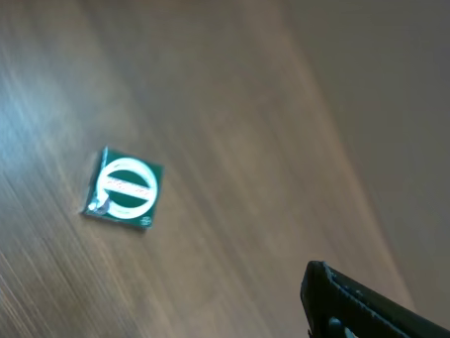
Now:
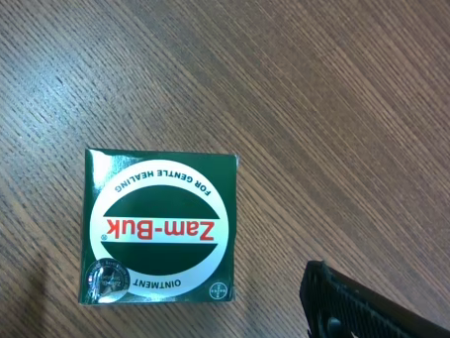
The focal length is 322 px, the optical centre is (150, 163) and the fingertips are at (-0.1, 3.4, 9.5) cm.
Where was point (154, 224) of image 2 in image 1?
[125, 185]
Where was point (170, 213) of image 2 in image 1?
[132, 182]
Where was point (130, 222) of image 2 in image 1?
[115, 181]
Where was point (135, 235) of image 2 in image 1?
[116, 188]
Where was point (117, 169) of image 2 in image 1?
[114, 159]
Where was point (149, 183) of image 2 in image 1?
[126, 168]
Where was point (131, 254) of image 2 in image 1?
[112, 195]
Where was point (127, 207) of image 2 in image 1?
[116, 175]
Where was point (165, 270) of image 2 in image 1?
[125, 205]
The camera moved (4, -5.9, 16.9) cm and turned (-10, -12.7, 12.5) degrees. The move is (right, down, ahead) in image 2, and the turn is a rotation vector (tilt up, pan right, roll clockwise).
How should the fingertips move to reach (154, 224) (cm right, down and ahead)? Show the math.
Same point in image 1: (125, 185)
Lens distortion: small
Corrected for the turn = (125, 185) rotated by (10, 12.7, -12.5) degrees = (196, 126)
Parallax in y = 126 - 224 = -98 px
Pixels from centre = 126 - 163 = -37 px
Depth = (focal length * move down - pixels from centre * move ahead) / parallax = (322 * (-5.9) - (-37) * 16.9) / (-98) = (-1899.8 - (-625.3)) / (-98) = -1274.5 / (-98) = 13.0 cm
Right of the camera = (x - centre x) * depth / focal length = (154 - 150) * 13.0 / 322 = 0.2 cm
Down from the camera = (y - centre y) * depth / focal length = (224 - 163) * 13.0 / 322 = 2.5 cm
Offset = (right, down, depth) - fingertips = (0.2, 2.5, 13.0) - (-0.1, 3.4, 9.5) = (0.3, -0.9, 3.5) cm
Between the fingers? no
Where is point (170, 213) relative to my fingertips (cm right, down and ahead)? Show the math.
Same point in image 1: (132, 182)
Lens distortion: small
Corrected for the turn = (132, 182) rotated by (10, 12.7, -12.5) degrees = (202, 121)
Parallax in y = 121 - 213 = -92 px
Pixels from centre = 121 - 163 = -42 px
Depth = (focal length * move down - pixels from centre * move ahead) / parallax = (322 * (-5.9) - (-42) * 16.9) / (-92) = (-1899.8 - (-709.8)) / (-92) = -1190 / (-92) = 12.9 cm
Right of the camera = (x - centre x) * depth / focal length = (170 - 150) * 12.9 / 322 = 0.8 cm
Down from the camera = (y - centre y) * depth / focal length = (213 - 163) * 12.9 / 322 = 2.0 cm
Offset = (right, down, depth) - fingertips = (0.8, 2.0, 12.9) - (-0.1, 3.4, 9.5) = (0.9, -1.4, 3.4) cm
Between the fingers? no
